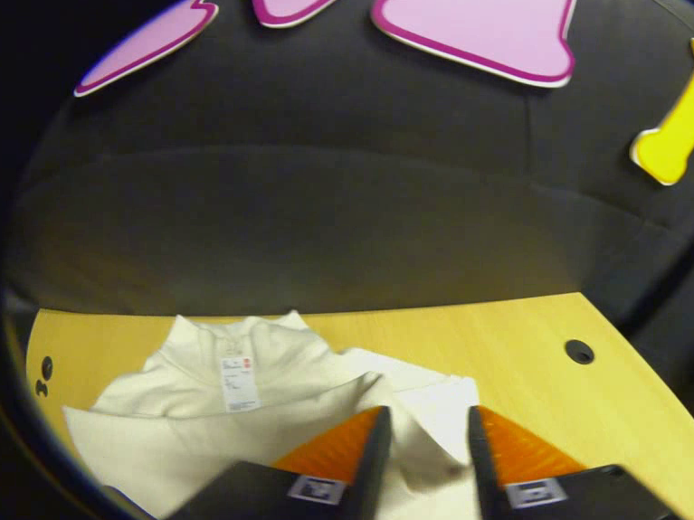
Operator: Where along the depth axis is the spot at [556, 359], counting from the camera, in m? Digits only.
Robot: 0.294
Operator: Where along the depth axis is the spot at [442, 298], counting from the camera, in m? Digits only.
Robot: 0.358
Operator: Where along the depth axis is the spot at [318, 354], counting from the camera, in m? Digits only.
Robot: 0.314
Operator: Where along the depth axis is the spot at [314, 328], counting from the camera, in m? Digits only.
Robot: 0.348
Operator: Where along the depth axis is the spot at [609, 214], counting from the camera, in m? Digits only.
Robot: 0.242
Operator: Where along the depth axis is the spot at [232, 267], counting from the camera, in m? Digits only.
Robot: 0.264
